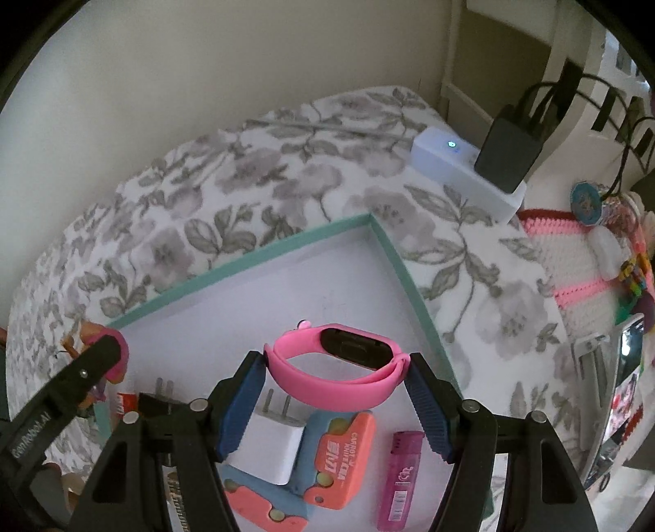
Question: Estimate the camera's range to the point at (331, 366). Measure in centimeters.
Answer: 16.0 cm

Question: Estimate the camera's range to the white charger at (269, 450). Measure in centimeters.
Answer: 12.0 cm

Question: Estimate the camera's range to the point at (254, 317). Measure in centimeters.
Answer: 17.7 cm

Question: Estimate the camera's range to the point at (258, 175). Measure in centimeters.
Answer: 23.0 cm

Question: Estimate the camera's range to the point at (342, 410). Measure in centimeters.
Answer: 9.7 cm

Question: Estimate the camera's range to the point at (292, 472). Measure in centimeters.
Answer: 12.2 cm

